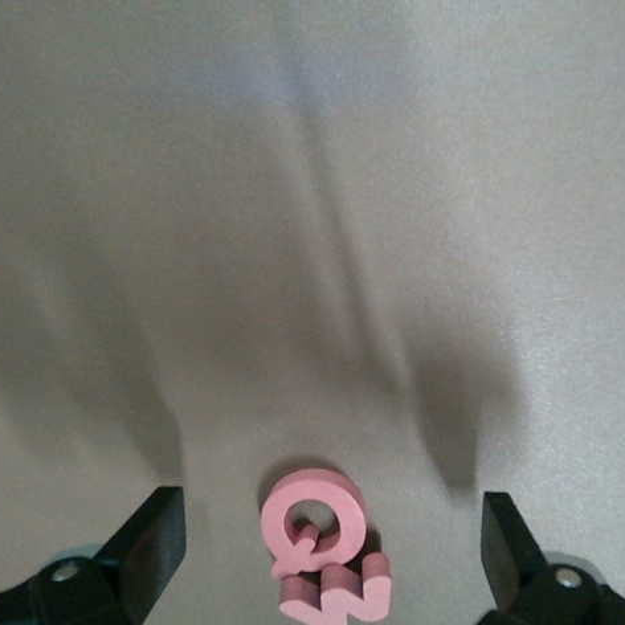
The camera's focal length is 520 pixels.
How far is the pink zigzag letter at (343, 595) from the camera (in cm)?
16.1
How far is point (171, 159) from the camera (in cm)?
14.0
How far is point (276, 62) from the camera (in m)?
0.13
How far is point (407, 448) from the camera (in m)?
0.16
